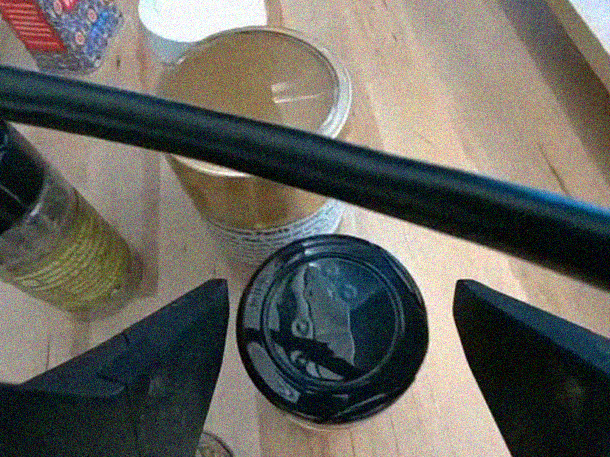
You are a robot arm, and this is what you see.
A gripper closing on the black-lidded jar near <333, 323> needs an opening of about 0.043 m.
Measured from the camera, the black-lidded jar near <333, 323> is 0.095 m away.
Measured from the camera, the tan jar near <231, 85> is 0.124 m away.
